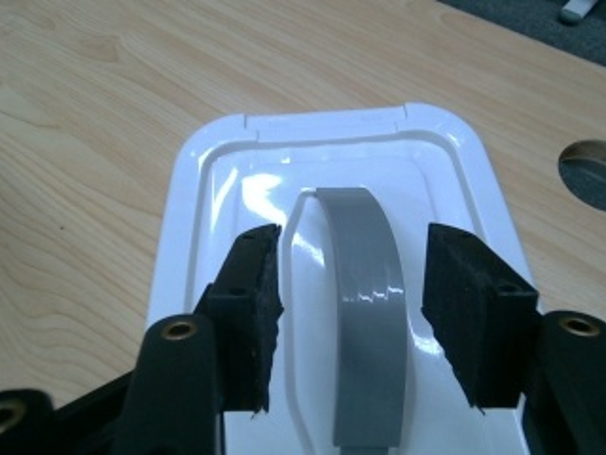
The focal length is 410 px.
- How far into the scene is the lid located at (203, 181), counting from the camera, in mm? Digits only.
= 218
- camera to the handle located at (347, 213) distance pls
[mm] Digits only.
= 165
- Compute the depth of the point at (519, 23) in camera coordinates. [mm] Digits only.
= 1279
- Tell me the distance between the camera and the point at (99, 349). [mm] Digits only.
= 186
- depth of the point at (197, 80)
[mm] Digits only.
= 270
